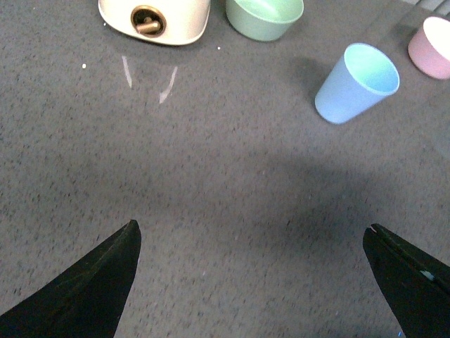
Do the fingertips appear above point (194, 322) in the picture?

yes

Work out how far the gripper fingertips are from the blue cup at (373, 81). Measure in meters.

0.354 m

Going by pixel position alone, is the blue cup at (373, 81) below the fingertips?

no

